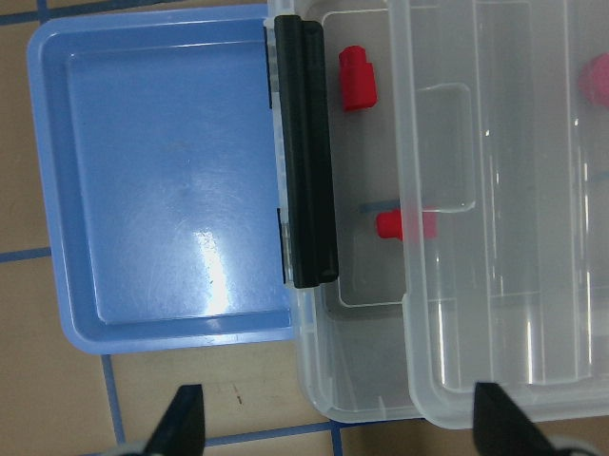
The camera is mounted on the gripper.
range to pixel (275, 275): 47 cm.
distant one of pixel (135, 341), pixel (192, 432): Pixel (135, 341).
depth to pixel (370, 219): 47 cm.
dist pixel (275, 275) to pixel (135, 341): 16 cm.
